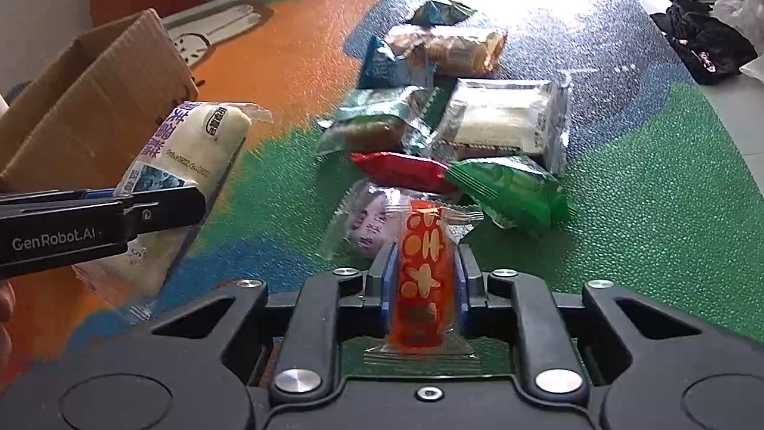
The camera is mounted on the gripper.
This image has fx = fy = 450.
To hold on to the green packet at column 514, row 189 for as long as possible while panning, which way should the camera go, left or right?
Right

If someone blew on the cardboard box at column 77, row 127 from the side facing away from the middle of the photo, which way would it drift in the image, left or right?
Right

